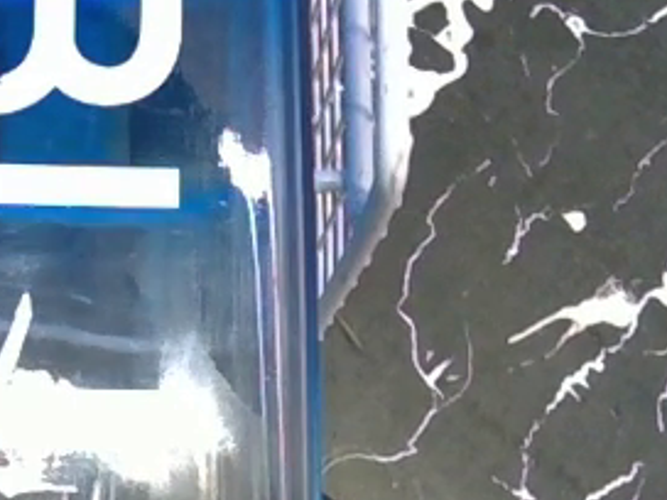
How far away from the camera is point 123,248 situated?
0.105 metres

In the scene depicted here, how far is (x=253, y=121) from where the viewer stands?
0.113 metres

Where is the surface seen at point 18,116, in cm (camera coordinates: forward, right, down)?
(10.6, -3.2, -1.4)

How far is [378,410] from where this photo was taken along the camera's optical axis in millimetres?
283

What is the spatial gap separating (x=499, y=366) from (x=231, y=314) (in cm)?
19.5

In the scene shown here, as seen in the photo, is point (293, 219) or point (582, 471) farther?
point (582, 471)

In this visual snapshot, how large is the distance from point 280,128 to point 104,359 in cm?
3.1

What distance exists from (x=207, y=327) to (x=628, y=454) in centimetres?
21.1

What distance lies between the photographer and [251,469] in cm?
10.2

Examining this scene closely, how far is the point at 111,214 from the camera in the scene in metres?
0.106

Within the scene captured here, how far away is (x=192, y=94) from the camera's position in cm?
11.2

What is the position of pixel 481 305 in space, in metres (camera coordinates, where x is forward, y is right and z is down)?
(0.297, 0.038, 0.015)

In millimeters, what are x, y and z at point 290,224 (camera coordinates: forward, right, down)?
(111, -5, -3)

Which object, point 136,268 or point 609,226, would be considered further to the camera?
point 609,226

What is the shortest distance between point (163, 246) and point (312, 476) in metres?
0.027

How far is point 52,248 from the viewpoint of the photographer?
0.339 ft

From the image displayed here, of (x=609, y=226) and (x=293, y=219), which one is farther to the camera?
(x=609, y=226)

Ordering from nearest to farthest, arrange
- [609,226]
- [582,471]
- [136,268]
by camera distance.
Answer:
[136,268] → [582,471] → [609,226]

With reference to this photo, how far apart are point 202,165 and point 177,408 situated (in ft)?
0.082

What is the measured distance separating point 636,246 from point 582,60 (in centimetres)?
5.5

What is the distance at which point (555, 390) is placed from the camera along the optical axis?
293mm

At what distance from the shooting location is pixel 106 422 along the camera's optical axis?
0.100m

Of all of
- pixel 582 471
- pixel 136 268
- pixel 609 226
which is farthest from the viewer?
pixel 609 226
